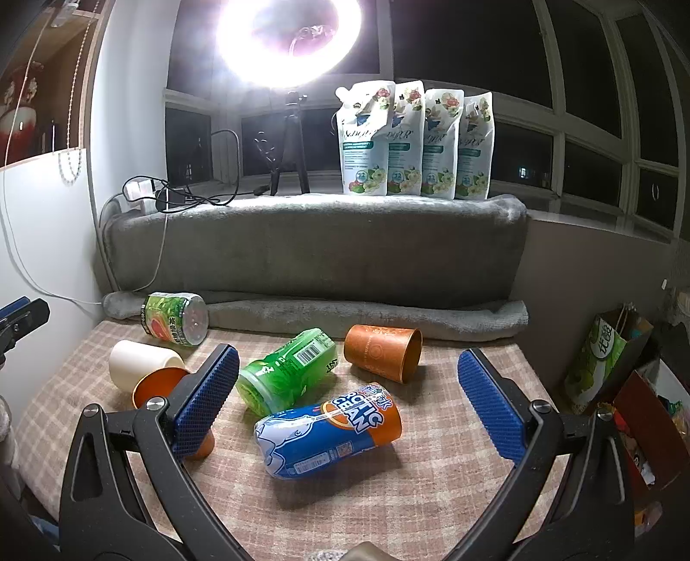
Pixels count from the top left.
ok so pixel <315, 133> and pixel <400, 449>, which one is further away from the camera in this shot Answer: pixel <315, 133>
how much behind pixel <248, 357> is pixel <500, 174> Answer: 697 millimetres
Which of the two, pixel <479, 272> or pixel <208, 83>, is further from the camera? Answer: pixel <208, 83>
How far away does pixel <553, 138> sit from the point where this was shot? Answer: 911 millimetres
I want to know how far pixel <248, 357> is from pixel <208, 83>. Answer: 1174 millimetres
